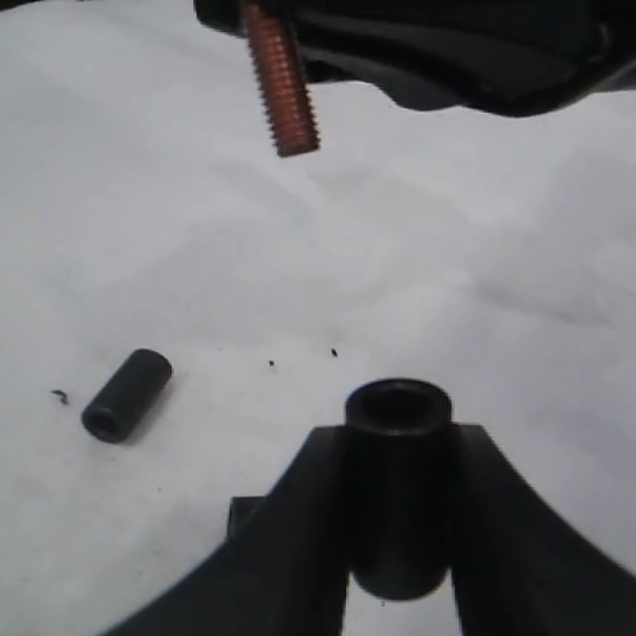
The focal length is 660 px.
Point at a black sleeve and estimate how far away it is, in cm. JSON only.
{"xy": [399, 501], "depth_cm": 10.4}
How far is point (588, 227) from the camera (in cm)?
45.9
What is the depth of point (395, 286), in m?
0.349
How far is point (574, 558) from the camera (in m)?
0.074
